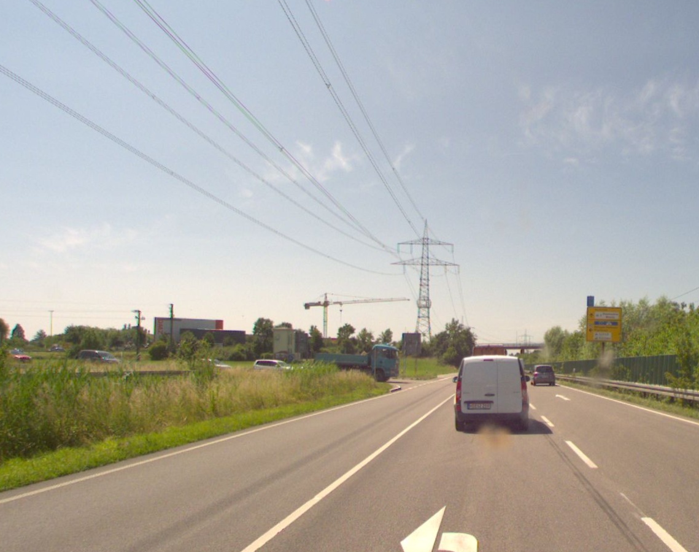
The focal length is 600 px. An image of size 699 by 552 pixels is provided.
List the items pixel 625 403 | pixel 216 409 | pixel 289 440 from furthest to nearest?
pixel 625 403
pixel 216 409
pixel 289 440

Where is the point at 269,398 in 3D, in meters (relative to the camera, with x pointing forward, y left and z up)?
(23.22, 2.79, -4.60)

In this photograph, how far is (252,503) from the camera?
6.95m

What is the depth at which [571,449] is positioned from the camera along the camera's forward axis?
986cm

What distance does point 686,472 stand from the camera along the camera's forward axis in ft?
23.6

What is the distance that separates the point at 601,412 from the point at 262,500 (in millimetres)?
13696

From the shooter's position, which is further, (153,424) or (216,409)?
(216,409)

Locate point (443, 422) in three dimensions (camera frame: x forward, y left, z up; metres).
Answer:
(15.62, -2.57, -3.90)

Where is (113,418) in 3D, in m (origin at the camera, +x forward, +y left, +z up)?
(14.55, 5.06, -3.23)

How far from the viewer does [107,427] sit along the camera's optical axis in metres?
14.2

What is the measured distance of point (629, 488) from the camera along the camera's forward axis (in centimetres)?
643

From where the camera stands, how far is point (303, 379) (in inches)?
1209

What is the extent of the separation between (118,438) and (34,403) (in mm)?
2045

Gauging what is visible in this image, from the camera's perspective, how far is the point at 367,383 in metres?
40.5

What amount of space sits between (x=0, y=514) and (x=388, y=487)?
4148 millimetres

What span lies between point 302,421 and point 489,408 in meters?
6.80

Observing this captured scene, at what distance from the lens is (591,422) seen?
14426 millimetres

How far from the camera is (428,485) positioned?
24.1ft

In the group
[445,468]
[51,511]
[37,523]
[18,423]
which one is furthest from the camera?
[18,423]

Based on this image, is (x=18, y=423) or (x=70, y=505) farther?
(x=18, y=423)

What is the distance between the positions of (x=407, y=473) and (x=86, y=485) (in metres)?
4.43

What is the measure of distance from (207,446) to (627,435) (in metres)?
8.68

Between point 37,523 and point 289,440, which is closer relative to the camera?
point 37,523
